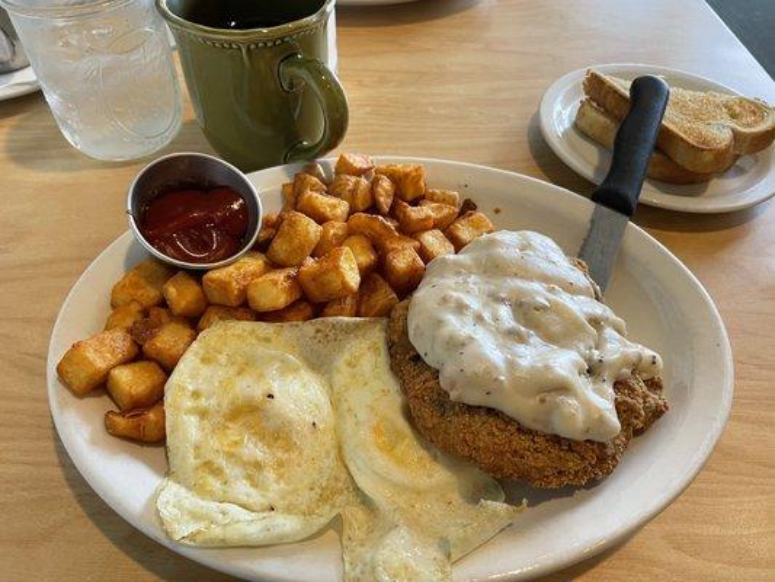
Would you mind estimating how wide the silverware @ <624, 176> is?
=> roughly 1.8 centimeters
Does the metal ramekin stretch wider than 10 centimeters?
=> no
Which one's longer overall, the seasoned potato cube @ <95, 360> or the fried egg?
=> The fried egg, at its longest.
